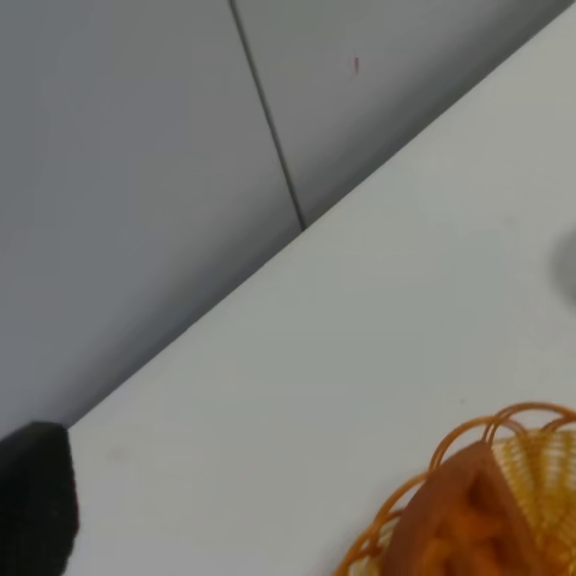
Looking down the gripper's axis, the fingertips are behind the waffle near 461,529 by 13.7 centimetres.
Relative to my fingers, the waffle near 461,529 is on my right.
In the gripper frame, the vertical correction needed to align with the waffle near 461,529 is 13.3 centimetres down.
